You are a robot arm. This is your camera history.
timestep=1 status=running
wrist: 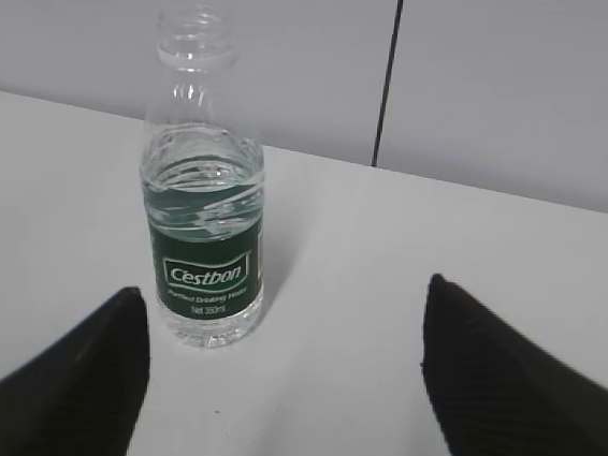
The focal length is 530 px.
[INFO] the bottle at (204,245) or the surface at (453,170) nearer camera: bottle at (204,245)
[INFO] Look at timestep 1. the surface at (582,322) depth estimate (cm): 35
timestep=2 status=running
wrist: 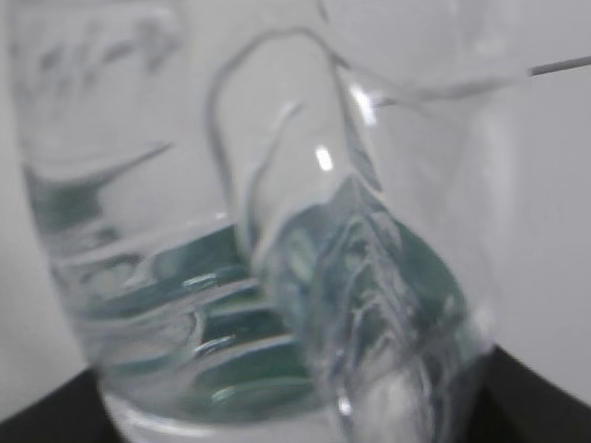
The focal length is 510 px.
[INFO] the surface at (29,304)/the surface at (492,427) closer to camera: surface at (492,427)
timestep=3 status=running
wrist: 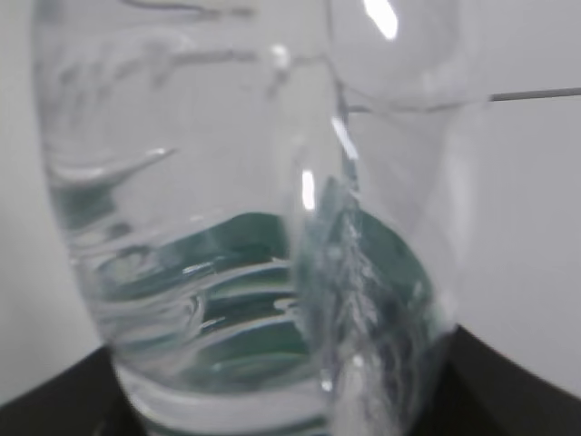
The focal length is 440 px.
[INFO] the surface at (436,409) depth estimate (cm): 7
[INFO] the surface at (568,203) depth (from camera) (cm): 25
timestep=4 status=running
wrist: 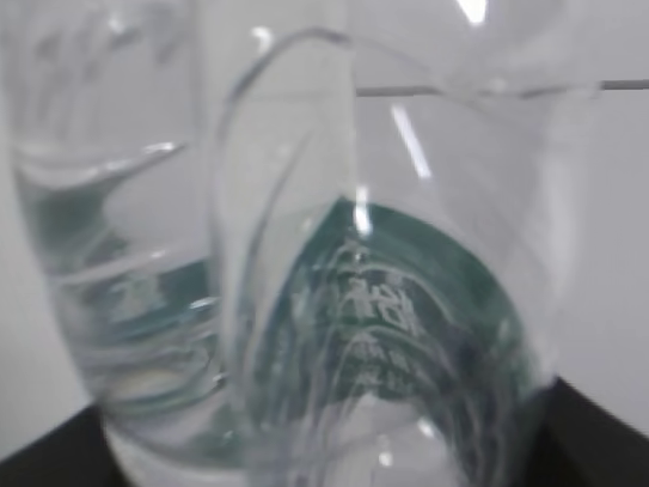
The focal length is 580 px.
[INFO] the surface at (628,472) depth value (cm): 7
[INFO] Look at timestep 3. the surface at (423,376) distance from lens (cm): 8
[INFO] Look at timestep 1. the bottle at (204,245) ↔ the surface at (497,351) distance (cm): 19
